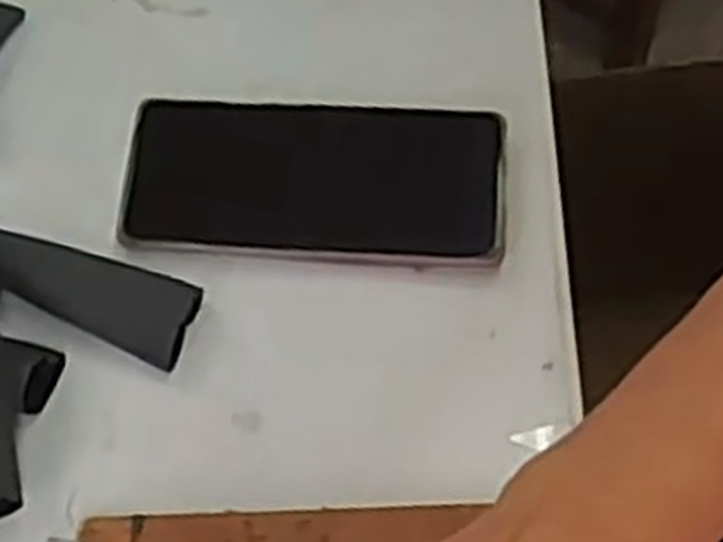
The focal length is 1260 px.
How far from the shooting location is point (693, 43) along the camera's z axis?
1.588 m

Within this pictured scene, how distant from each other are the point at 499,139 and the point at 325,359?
12.8 centimetres

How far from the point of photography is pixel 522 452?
0.488 meters

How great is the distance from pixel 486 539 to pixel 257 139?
0.995ft

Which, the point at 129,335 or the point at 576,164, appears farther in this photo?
the point at 576,164

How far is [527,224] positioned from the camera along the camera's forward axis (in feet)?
1.782

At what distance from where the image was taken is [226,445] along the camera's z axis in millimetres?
491

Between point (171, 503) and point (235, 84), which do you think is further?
point (235, 84)

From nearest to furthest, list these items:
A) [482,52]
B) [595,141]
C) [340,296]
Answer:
[340,296]
[482,52]
[595,141]

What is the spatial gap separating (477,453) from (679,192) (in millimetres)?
713

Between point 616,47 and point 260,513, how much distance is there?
1182mm

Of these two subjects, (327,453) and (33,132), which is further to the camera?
(33,132)

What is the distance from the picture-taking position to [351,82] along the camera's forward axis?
1.865 ft

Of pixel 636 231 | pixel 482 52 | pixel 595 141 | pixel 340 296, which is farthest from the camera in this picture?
pixel 636 231

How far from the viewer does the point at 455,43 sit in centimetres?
58.4

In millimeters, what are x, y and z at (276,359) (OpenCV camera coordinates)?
(-35, 36, 512)

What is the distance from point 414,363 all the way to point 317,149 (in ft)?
0.361

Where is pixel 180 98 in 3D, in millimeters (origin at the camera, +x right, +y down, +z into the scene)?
(-81, -77, 564)

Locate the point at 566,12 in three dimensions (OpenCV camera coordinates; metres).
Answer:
(0.245, -0.308, 1.517)

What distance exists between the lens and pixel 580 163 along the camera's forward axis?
41.71 inches

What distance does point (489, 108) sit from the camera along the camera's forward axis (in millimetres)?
563

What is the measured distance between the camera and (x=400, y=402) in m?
0.500

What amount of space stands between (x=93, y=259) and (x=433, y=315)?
0.142 meters
